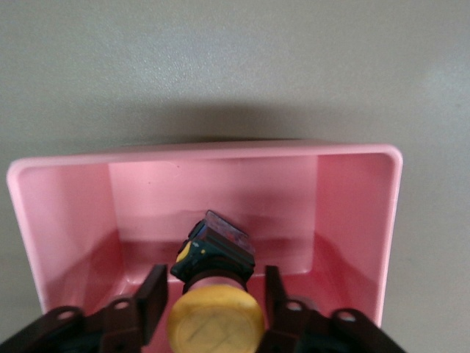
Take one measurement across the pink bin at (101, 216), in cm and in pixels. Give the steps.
Physical span ≈ 14.4 cm
Edges: (17, 220), (391, 234)
Apparent span = √((391 − 17)² + (234 − 220)²) = 374 px
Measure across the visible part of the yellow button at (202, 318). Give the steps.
Physical span ≈ 3.6 cm
Edges: (168, 318), (263, 318)
Apparent span = 263 − 168 = 95 px
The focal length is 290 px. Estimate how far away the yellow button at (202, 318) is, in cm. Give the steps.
Distance = focal length × physical span / apparent span = 290 × 3.6 / 95 = 11.0 cm
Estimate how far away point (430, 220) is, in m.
0.196
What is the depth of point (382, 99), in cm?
17.1
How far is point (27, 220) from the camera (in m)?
0.102
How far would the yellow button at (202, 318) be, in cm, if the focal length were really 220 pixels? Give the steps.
Distance = focal length × physical span / apparent span = 220 × 3.6 / 95 = 8.3 cm
